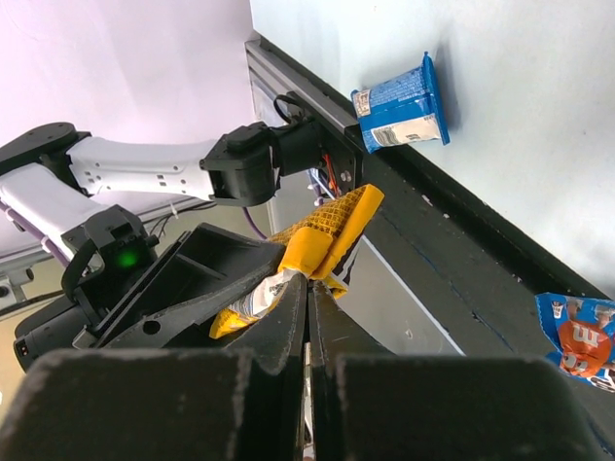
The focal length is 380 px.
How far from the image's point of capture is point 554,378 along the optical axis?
33mm

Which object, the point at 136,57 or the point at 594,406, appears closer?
the point at 594,406

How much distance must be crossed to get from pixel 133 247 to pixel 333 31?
0.293 m

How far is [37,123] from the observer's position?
0.632m

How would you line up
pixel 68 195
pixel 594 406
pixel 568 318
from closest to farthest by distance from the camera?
pixel 568 318 → pixel 594 406 → pixel 68 195

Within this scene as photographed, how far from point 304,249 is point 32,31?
2.129 feet

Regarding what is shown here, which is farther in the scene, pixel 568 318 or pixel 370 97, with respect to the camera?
pixel 370 97

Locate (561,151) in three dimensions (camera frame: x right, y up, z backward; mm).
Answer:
(141, 44, -207)

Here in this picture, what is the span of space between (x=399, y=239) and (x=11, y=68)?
62.4 centimetres

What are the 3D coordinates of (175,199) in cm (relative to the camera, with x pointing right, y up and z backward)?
(-28.5, 6.6, -82.5)

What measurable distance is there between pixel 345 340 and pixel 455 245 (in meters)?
0.264

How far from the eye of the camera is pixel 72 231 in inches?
13.77

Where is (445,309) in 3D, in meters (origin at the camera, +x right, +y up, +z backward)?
(0.131, -0.075, -0.359)

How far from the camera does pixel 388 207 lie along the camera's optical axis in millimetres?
401

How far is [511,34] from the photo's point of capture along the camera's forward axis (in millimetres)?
213

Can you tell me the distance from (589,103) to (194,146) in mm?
391

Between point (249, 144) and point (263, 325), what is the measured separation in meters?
0.367

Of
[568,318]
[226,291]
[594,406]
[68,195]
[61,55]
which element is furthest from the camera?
[61,55]

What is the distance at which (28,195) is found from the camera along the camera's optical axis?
16.45 inches

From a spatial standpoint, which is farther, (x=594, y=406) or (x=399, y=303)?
(x=399, y=303)

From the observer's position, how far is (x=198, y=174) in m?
0.449

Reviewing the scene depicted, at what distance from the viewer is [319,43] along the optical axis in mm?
435

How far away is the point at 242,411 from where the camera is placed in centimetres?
3.5
